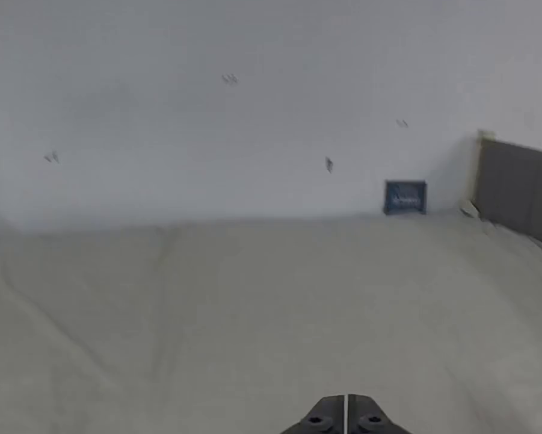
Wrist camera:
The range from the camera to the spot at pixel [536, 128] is 121.7cm.
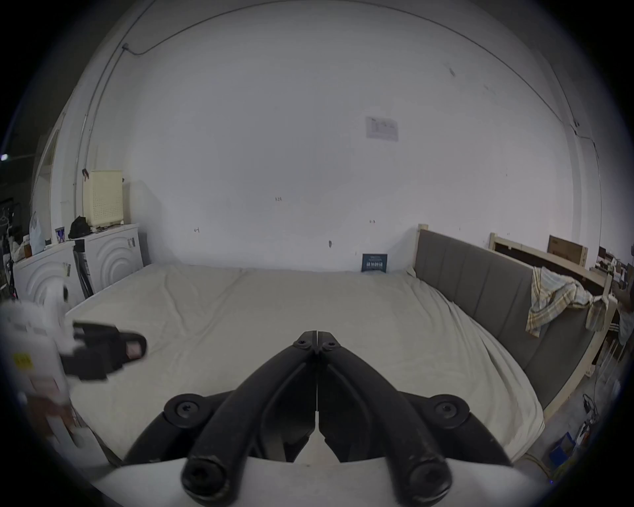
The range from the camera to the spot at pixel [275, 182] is 112.7cm.
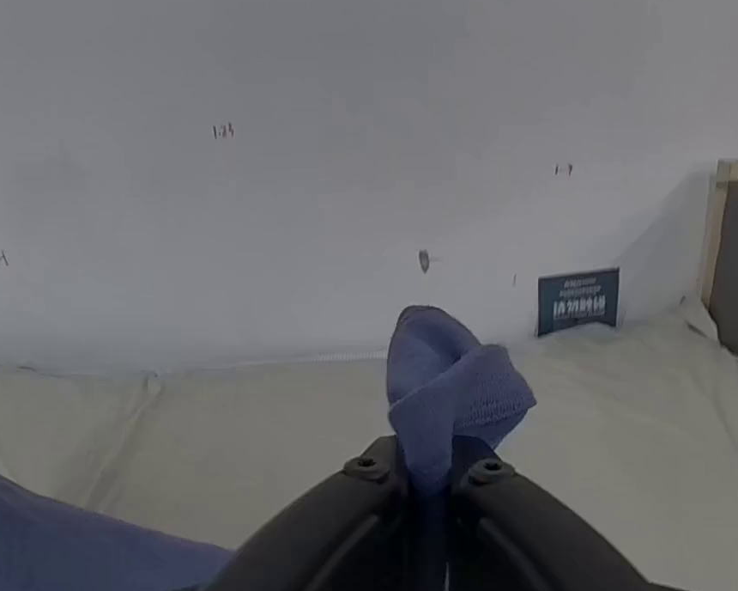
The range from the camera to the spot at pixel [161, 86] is 78.4cm.
